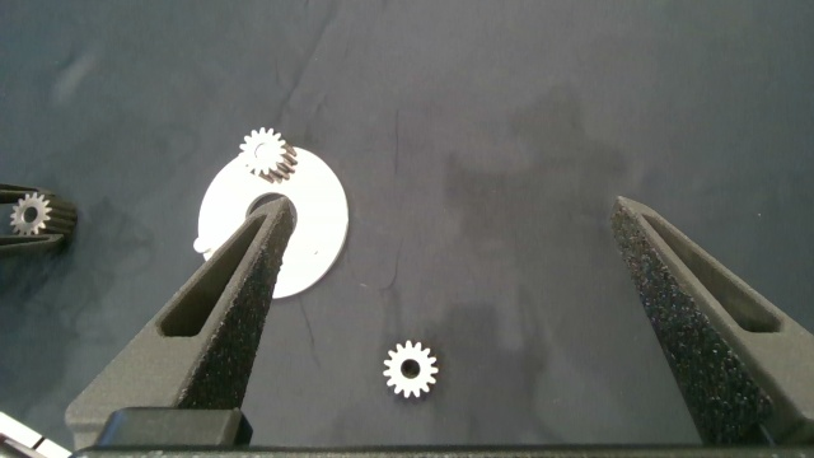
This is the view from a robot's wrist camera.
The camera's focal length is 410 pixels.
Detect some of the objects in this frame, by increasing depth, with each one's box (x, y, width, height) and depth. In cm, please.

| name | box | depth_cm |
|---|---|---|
| small white gear | [383, 341, 56, 57] | 32.4 |
| small white gear | [239, 127, 57, 55] | 34.9 |
| white round disc | [193, 148, 155, 151] | 36.6 |
| small white gear | [10, 192, 42, 43] | 38.6 |

